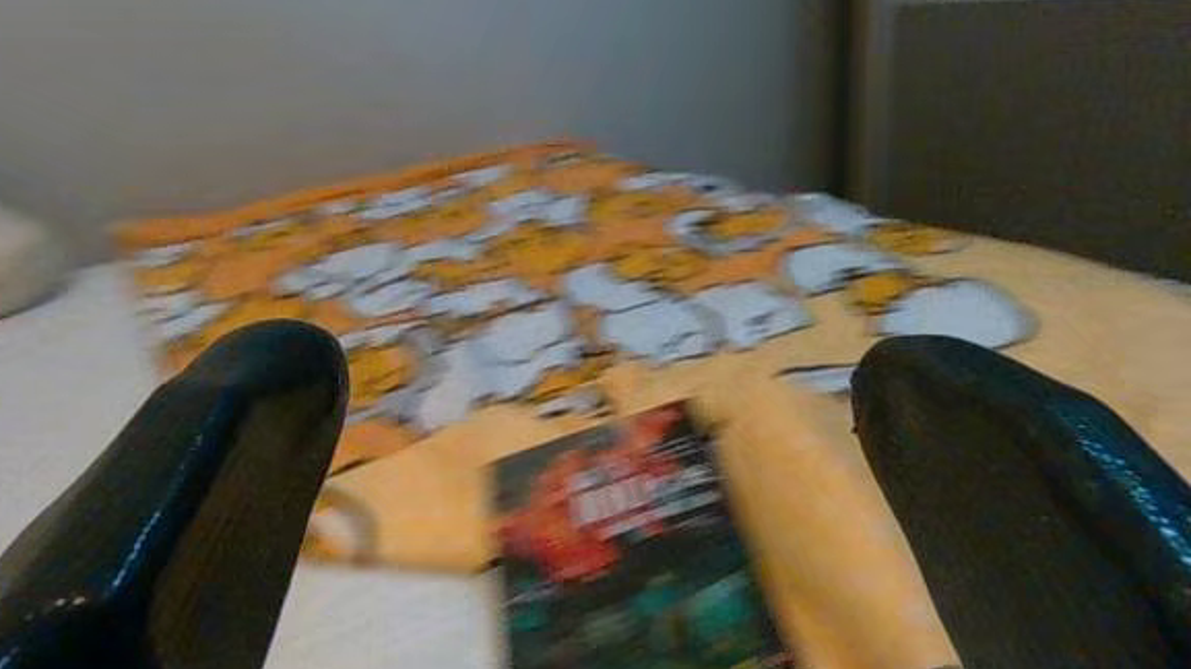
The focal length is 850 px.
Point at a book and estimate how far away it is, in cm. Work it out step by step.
Position in the image: (638, 620)
Endpoints: (504, 624), (741, 545)
Apparent size = √((741 - 504)² + (624 - 545)²) = 250 px
Physical size ≈ 12.8 cm
Distance = focal length · physical size / apparent size = 850 · 12.8 / 250 = 43.5 cm
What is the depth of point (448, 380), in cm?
69.7
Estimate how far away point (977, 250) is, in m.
0.819
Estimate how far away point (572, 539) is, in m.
0.466
